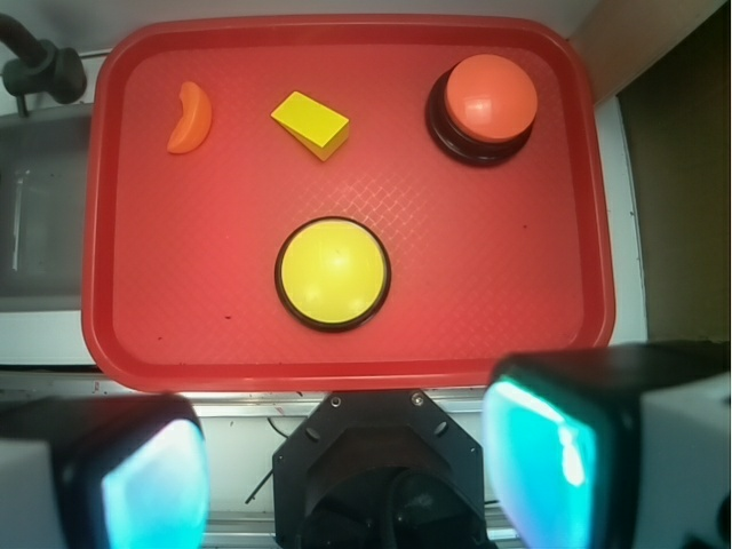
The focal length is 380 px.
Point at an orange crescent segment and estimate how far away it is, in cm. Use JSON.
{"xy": [189, 118], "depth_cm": 28.4}
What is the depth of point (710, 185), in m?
0.232
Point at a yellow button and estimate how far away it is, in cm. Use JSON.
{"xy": [332, 272], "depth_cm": 25.7}
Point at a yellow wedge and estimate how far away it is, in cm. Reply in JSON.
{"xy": [311, 122], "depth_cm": 28.1}
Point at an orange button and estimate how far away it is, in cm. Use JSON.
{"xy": [490, 103], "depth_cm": 26.7}
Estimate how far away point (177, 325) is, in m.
0.289
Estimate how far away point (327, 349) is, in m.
0.289
